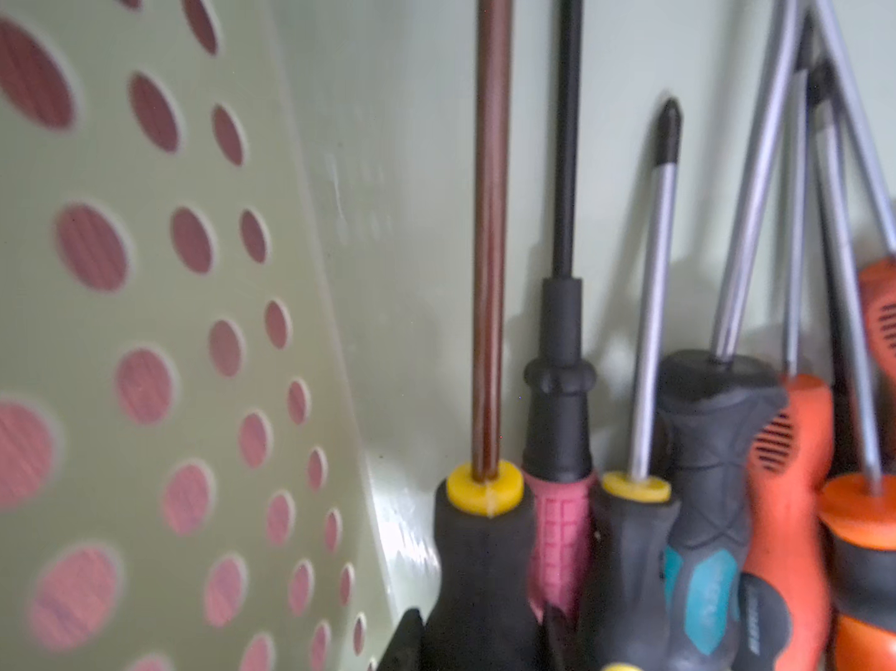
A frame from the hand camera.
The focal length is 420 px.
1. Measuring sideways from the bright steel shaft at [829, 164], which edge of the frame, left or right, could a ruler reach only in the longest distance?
left
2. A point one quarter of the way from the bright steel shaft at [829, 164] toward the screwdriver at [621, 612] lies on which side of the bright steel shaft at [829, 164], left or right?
left
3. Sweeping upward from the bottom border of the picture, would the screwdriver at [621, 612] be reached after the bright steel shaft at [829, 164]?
no
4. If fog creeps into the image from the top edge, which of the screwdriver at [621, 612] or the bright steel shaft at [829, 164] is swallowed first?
the bright steel shaft
